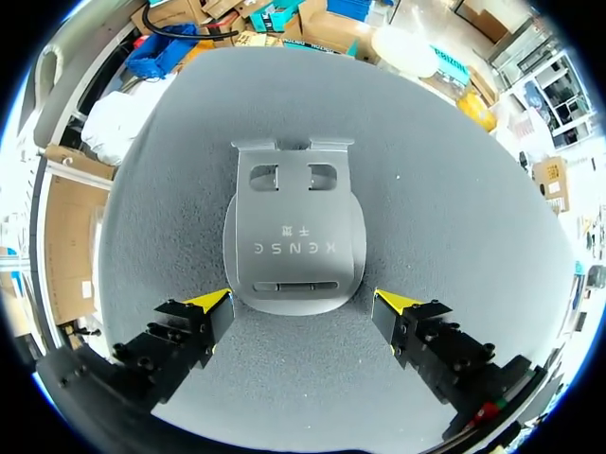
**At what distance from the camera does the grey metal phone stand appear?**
9.6 cm.

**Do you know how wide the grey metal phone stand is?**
8.3 cm.

